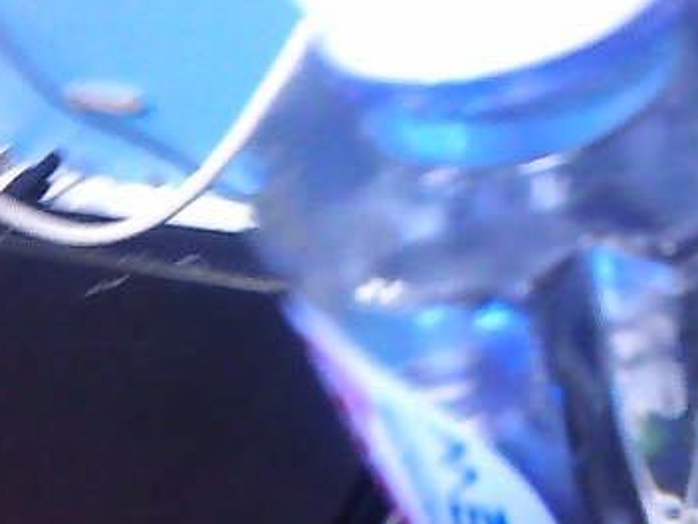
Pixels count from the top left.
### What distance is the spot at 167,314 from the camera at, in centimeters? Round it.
~30 cm

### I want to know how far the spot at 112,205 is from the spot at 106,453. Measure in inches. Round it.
~6 in

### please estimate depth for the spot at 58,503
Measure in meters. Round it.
~0.25 m

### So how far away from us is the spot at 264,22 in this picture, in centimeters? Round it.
~29 cm

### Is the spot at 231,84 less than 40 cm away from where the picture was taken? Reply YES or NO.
YES

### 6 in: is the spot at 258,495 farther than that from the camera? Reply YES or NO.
YES

